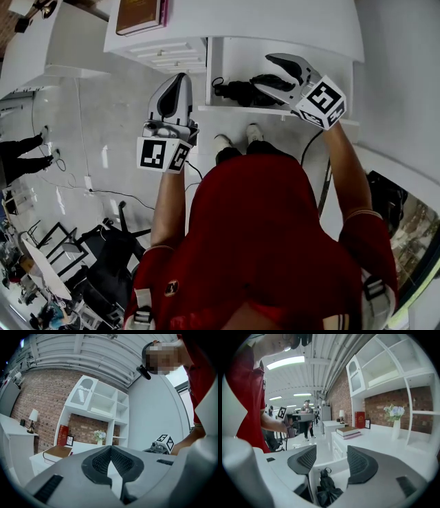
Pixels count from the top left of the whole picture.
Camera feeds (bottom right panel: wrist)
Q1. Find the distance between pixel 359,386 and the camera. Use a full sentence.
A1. The camera's distance to pixel 359,386 comes out to 55.2cm.

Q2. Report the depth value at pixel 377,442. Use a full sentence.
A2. The distance between the lens and pixel 377,442 is 33.4cm.

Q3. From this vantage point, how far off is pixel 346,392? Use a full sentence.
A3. The camera is separated from pixel 346,392 by 136.4cm.

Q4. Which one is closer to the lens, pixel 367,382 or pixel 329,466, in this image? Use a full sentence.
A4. Of pixel 367,382 and pixel 329,466, nearest the camera position is pixel 329,466.

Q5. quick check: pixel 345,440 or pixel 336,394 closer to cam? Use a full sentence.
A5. Of pixel 345,440 and pixel 336,394, the lower depth value goes to pixel 345,440.

